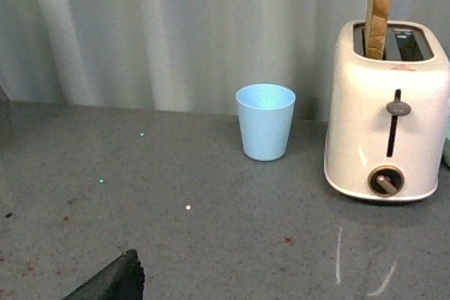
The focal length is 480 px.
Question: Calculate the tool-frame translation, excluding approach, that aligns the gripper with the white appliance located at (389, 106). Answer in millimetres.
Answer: 85 to the right, 113 down

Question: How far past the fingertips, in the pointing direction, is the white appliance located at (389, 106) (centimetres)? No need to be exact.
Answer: 36

